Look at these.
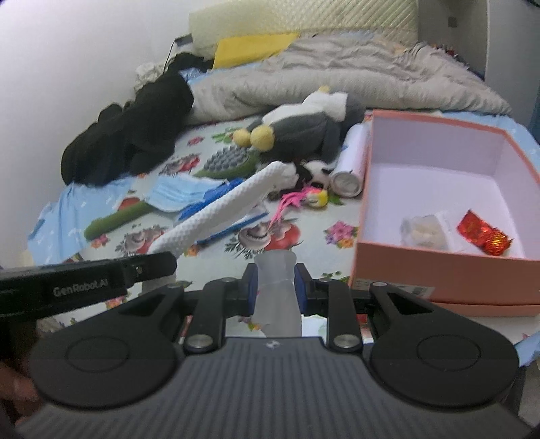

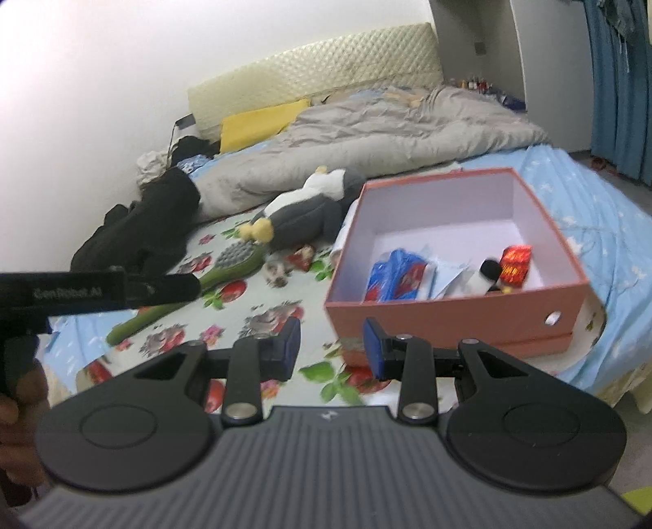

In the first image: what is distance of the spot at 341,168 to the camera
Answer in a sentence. From where the picture was taken, the spot at 341,168 is about 41.7 centimetres away.
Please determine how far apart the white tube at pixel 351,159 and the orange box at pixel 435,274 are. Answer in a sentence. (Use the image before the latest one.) Between the white tube at pixel 351,159 and the orange box at pixel 435,274, the distance is 27.6 centimetres.
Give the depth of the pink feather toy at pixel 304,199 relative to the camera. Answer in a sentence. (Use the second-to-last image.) Looking through the camera, the pink feather toy at pixel 304,199 is about 43.4 centimetres away.
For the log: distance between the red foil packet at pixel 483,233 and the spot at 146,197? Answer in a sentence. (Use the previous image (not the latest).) The distance separating the red foil packet at pixel 483,233 and the spot at 146,197 is roughly 64.6 centimetres.
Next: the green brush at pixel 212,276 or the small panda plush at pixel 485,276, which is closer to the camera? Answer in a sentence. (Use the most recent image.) The nearer to the camera, of the green brush at pixel 212,276 and the small panda plush at pixel 485,276, is the small panda plush.
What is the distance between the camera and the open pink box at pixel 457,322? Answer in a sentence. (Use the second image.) The camera is separated from the open pink box at pixel 457,322 by 30.2 centimetres.
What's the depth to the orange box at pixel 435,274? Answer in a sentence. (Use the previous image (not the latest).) The orange box at pixel 435,274 is at a depth of 20.4 centimetres.
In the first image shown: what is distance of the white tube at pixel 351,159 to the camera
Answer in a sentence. The distance between the lens and the white tube at pixel 351,159 is 43.2 centimetres.
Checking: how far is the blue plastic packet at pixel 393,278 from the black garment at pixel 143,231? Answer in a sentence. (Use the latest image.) Taking depth into account, the blue plastic packet at pixel 393,278 and the black garment at pixel 143,231 are 71.7 centimetres apart.
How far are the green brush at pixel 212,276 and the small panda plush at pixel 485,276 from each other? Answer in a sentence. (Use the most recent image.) A straight line from the green brush at pixel 212,276 to the small panda plush at pixel 485,276 would be 53.8 centimetres long.
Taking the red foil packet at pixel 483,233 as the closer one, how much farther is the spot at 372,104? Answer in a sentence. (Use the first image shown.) Taking the red foil packet at pixel 483,233 as the reference, the spot at 372,104 is farther away by 36.8 centimetres.
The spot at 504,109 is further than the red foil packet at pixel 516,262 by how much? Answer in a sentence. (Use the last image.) The distance from the camera to the spot at 504,109 exceeds that to the red foil packet at pixel 516,262 by 56.7 centimetres.
